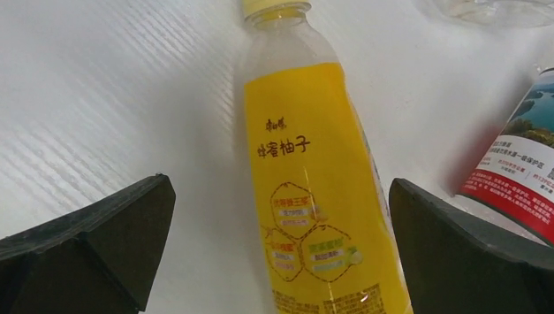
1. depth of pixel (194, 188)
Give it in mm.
Roughly 209 mm.
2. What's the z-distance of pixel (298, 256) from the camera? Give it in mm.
Roughly 160 mm.
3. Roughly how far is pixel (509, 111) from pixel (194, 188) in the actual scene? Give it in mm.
Roughly 203 mm.
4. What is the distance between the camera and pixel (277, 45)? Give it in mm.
Roughly 173 mm.
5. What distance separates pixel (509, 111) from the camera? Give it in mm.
Roughly 241 mm.
